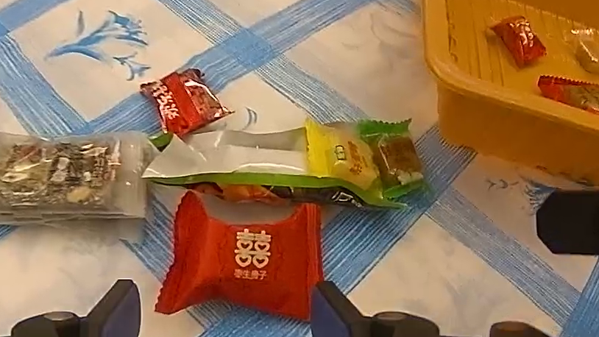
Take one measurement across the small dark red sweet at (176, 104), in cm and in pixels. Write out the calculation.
Real size ≈ 2.7 cm
Opposite edges: (159, 115), (207, 87)
Size in pixels = √((207 - 159)² + (115 - 87)²) = 56 px
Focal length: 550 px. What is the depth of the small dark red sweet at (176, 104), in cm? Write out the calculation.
Depth = focal length × real size / size in pixels = 550 × 2.7 / 56 = 26.5 cm
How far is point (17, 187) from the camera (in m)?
0.218
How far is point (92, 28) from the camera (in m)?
0.310
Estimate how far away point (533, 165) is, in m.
0.265
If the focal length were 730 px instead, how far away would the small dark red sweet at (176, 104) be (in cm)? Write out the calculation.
Depth = focal length × real size / size in pixels = 730 × 2.7 / 56 = 35.2 cm
